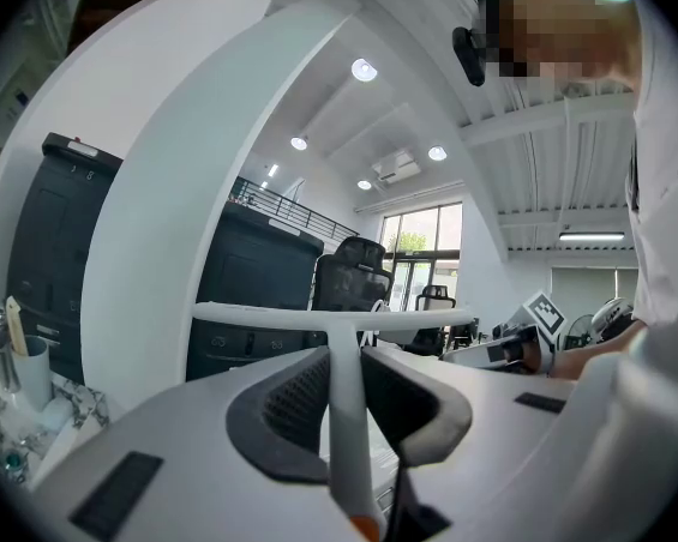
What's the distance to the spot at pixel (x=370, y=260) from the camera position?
about 1.04 metres
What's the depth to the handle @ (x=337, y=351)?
about 0.09 metres
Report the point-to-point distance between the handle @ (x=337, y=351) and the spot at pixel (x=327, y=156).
about 6.87 metres
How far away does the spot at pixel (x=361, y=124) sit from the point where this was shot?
about 4.01 metres
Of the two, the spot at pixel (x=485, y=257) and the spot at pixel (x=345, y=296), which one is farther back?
the spot at pixel (x=485, y=257)
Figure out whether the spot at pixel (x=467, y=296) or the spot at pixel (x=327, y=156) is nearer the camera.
the spot at pixel (x=467, y=296)
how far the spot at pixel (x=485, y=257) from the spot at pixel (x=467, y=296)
about 1.11 metres
